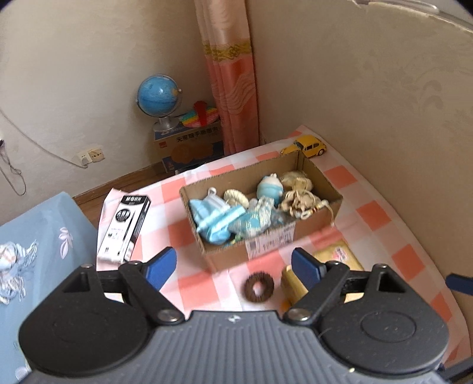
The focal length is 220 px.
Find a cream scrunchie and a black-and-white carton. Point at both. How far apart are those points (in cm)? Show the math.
Cream scrunchie: at (236, 196), depth ≈ 36.4 cm
Black-and-white carton: at (124, 233), depth ≈ 37.1 cm
Gap across the image ≈ 21.9 cm
Depth gap = 37.1 - 36.4 = 0.7 cm
Distance = sqrt(gap across the image^2 + depth gap^2) = sqrt(21.9^2 + 0.7^2) = 21.9 cm
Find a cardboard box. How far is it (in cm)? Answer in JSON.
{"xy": [313, 229], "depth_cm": 33.0}
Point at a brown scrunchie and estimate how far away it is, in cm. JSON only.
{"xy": [259, 287], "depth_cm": 29.6}
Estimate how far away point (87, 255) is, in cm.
71.0
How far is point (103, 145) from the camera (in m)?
1.097
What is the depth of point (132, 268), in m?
0.089
